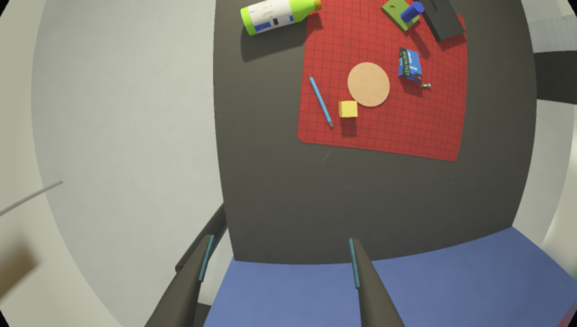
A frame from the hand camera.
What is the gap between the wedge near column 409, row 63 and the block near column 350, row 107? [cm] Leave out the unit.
12
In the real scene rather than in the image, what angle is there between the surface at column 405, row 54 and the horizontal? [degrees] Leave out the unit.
22
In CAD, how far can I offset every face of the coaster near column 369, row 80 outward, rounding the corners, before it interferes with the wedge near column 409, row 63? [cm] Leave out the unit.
3
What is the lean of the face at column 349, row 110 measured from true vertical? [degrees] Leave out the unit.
90
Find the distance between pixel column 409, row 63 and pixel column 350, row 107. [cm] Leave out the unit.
18
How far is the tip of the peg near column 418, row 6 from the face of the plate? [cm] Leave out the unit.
6
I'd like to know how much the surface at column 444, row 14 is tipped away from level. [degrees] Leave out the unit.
0
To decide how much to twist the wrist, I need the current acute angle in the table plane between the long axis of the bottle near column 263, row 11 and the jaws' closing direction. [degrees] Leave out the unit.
15
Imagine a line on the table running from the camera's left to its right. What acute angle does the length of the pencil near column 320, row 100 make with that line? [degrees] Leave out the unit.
66
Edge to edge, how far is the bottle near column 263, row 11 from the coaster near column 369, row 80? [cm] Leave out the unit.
14
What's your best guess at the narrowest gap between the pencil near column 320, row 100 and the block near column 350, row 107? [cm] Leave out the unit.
2
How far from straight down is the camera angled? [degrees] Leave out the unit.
16
